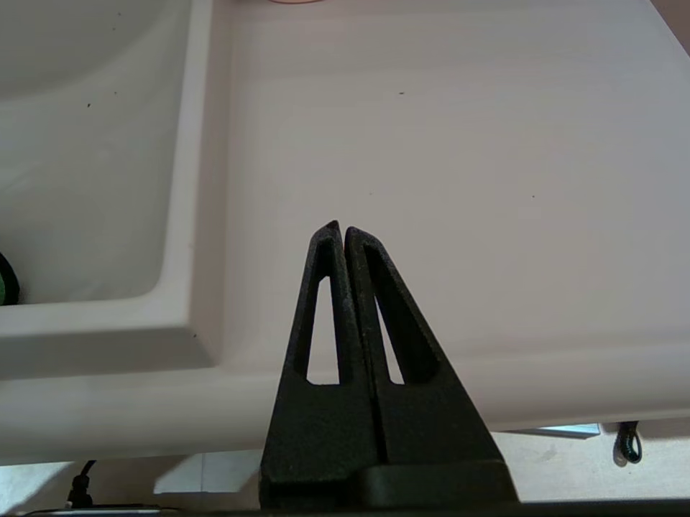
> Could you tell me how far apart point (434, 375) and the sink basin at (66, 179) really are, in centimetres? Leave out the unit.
36.9
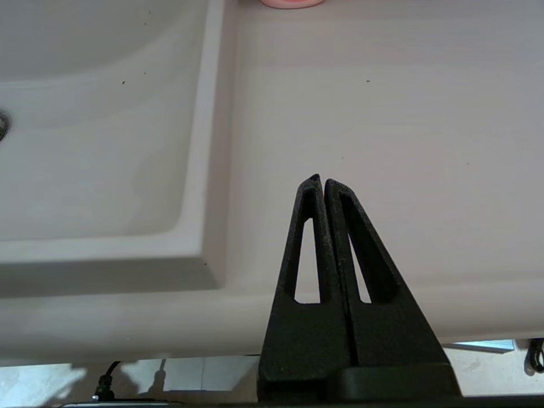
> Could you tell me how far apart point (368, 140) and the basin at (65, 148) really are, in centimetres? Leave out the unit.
30.6
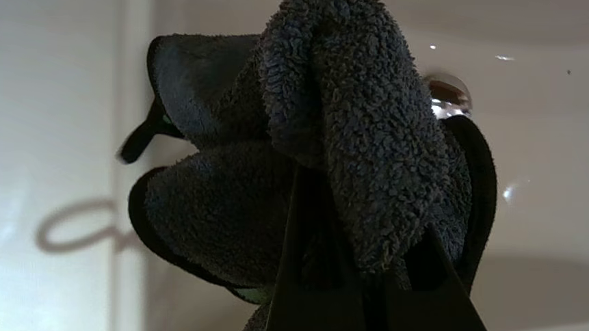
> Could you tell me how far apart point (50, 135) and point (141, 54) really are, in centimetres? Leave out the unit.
9.4
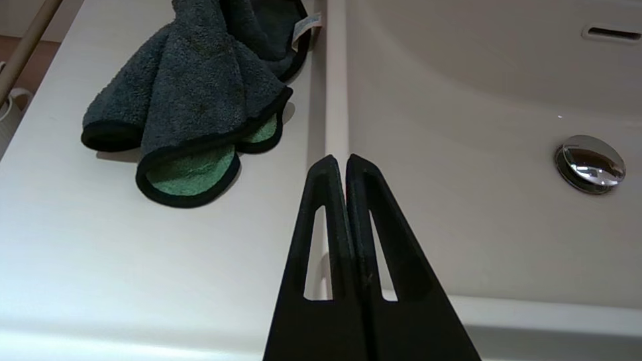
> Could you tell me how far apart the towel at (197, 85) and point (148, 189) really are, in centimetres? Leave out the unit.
8.3
